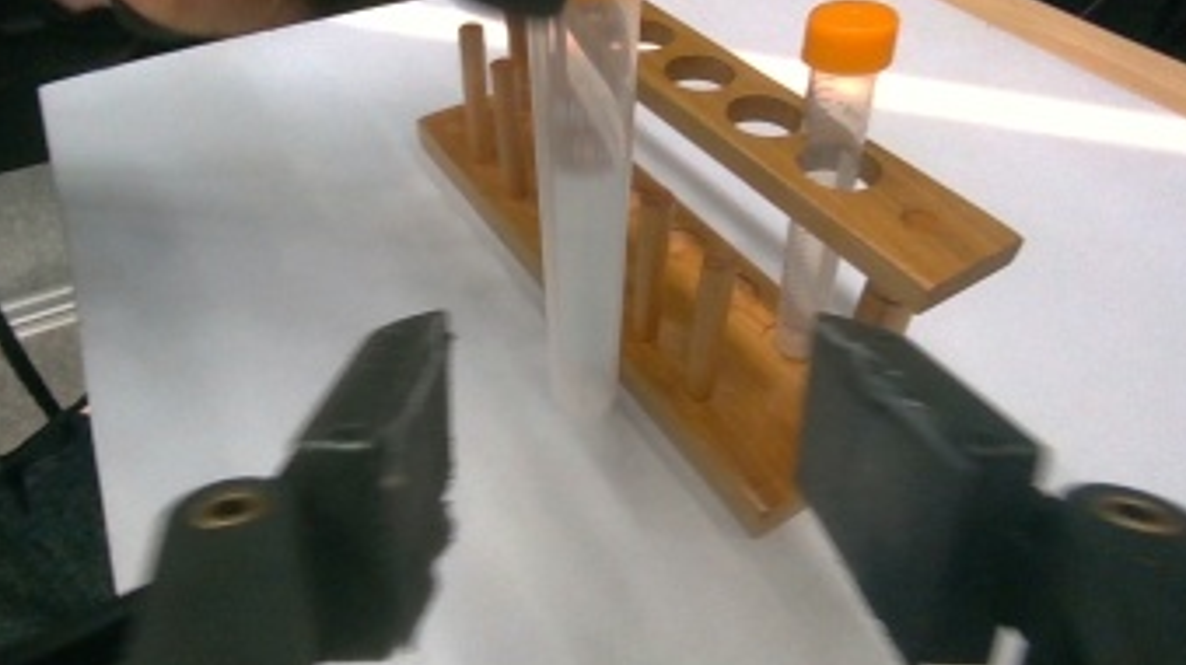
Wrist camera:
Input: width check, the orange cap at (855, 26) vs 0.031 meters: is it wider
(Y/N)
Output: N
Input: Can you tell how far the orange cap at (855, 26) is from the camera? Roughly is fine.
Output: 18 centimeters, roughly.
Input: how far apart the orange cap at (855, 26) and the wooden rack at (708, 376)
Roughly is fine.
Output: Estimated: 10 centimeters.
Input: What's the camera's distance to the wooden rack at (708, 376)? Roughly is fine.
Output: Depth: 23 centimeters.
